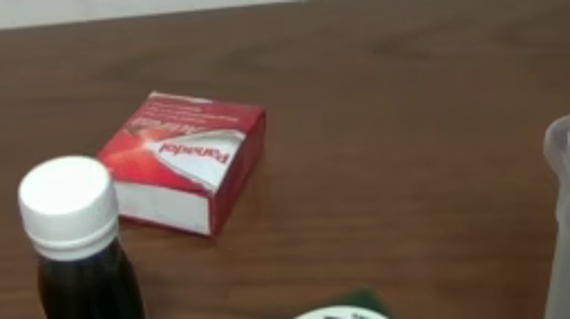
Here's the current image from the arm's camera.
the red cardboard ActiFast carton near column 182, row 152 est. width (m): 0.076
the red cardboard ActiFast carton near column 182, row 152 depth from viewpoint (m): 0.375
